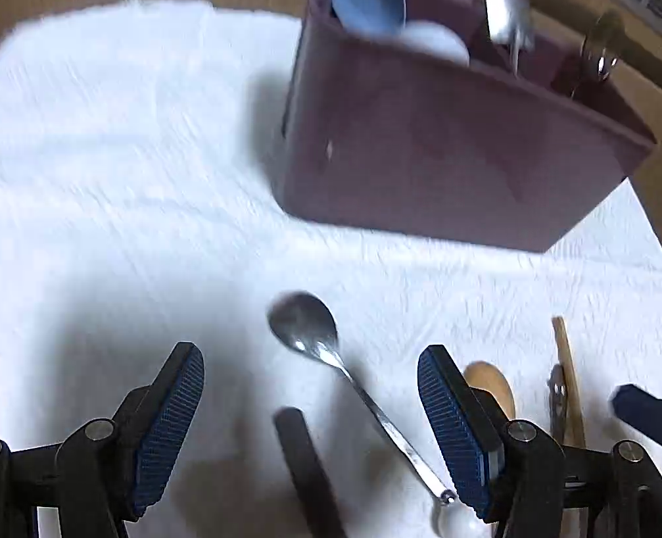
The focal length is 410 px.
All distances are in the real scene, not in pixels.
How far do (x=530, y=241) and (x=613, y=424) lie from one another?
0.400ft

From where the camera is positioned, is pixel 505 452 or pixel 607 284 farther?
pixel 607 284

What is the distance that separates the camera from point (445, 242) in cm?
20.8

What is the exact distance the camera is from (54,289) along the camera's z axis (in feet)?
0.46

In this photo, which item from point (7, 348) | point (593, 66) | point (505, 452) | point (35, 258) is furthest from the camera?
point (593, 66)

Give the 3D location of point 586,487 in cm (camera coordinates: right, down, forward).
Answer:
(5.3, 4.6, 6.3)

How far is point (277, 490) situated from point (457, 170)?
0.473ft

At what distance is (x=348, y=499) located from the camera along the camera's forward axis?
0.14 meters

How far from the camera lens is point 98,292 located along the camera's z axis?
147mm

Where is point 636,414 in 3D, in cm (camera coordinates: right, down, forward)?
(13.0, 6.4, 12.8)

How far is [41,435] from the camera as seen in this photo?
113 mm

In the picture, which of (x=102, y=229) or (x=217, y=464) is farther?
(x=102, y=229)

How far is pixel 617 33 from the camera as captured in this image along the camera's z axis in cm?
15.7

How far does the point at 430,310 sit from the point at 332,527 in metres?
0.11

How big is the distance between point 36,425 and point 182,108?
180 millimetres

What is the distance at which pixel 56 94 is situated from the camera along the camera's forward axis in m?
0.19

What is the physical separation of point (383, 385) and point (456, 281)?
2.71 inches

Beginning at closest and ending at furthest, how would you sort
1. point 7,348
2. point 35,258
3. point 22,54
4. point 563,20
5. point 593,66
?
point 7,348, point 35,258, point 593,66, point 22,54, point 563,20

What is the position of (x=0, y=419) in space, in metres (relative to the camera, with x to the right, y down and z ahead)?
(-0.126, 0.062, 0.109)

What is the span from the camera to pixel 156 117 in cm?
19.9

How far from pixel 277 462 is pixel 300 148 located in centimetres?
12.1

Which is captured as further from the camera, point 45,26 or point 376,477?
point 45,26

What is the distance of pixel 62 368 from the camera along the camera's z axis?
0.13 m
